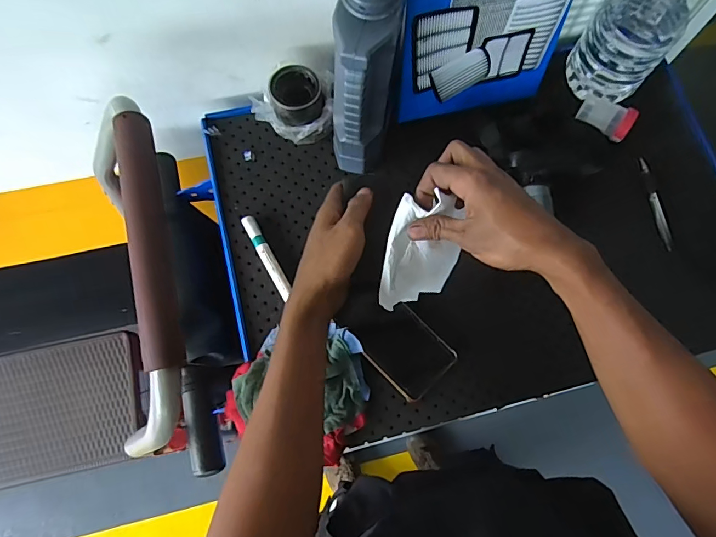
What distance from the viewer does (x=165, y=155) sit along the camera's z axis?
2.073 feet

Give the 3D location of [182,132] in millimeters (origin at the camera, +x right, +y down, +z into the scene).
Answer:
(-261, -200, 672)

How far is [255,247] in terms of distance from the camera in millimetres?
544

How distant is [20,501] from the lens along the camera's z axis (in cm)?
143.0

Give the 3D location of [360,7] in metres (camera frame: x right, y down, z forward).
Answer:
(0.003, -0.241, 0.419)

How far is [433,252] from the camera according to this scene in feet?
1.535

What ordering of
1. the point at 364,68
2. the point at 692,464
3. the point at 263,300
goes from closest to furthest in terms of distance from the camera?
1. the point at 692,464
2. the point at 364,68
3. the point at 263,300

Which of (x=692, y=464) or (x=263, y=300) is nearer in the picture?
(x=692, y=464)

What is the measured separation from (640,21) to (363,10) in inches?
14.53

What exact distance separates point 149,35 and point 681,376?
614 millimetres

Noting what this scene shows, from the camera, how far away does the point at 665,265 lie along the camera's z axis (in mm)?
594

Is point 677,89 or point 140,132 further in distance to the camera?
point 677,89

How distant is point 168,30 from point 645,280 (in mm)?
692

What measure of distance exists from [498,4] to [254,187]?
351mm

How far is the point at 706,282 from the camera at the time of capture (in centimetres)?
56.3

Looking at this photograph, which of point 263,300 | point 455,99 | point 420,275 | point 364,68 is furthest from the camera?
point 455,99

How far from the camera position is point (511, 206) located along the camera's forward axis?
37.7 centimetres

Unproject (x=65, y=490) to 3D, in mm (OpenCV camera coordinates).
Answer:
(-956, 728, 1424)

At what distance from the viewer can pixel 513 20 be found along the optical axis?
0.508 metres

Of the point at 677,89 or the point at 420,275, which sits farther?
the point at 677,89

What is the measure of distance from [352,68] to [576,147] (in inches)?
13.55

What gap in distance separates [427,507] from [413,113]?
0.478m

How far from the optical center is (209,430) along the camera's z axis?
53.1 cm
